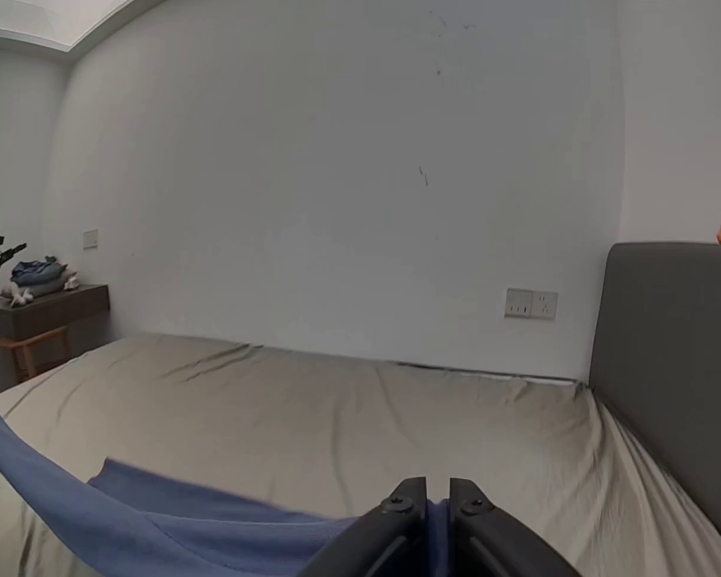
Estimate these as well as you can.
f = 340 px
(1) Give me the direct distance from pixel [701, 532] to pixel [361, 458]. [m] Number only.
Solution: 0.660
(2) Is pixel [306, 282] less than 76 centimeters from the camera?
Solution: No
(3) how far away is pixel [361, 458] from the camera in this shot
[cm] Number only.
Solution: 60.0
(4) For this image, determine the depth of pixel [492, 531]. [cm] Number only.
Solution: 6.1
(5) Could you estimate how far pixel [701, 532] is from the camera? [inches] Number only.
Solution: 9.2
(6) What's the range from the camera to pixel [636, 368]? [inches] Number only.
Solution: 24.4
